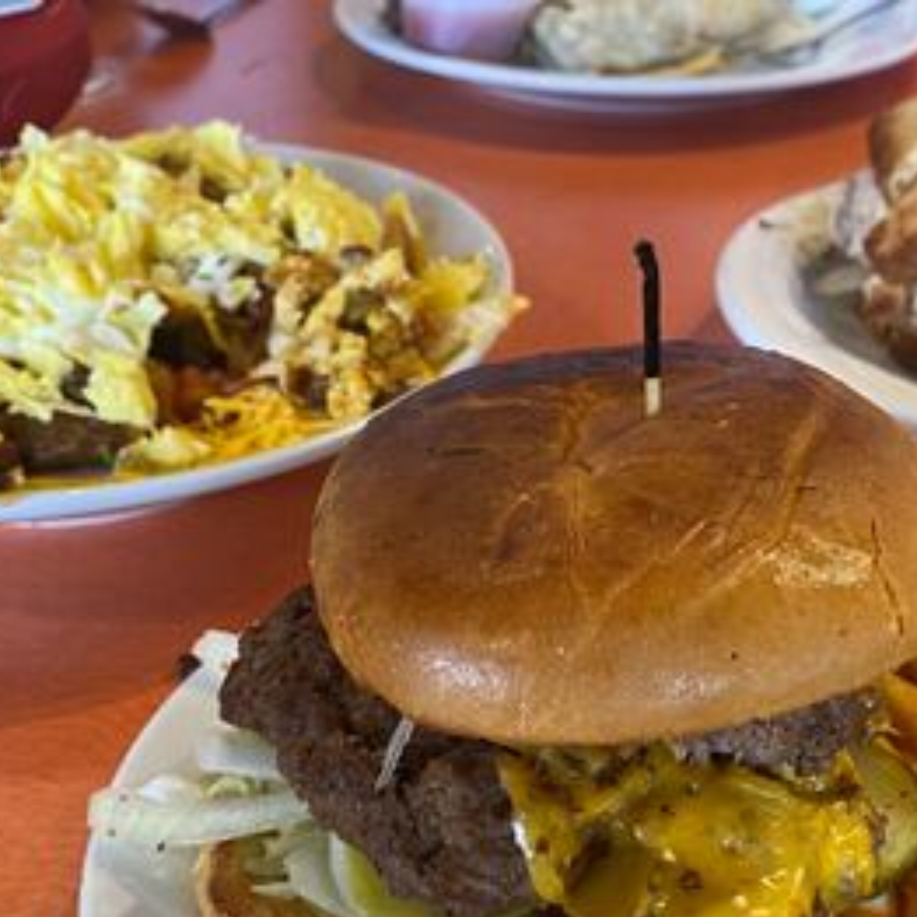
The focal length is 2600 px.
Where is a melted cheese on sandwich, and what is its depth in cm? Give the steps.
Location: (684, 855)
Endpoints: (523, 845), (873, 866)
Size in pixels = sqrt((873 - 523)^2 + (866 - 845)^2) = 351 px
Physical size: about 6.3 cm
Depth = focal length * physical size / size in pixels = 2600 * 6.3 / 351 = 46.7 cm
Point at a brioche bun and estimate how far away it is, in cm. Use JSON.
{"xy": [635, 547], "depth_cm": 45.3}
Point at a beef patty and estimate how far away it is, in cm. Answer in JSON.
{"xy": [470, 799], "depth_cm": 46.5}
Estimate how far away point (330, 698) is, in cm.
48.7
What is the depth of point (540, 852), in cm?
46.2
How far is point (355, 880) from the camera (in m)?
0.482
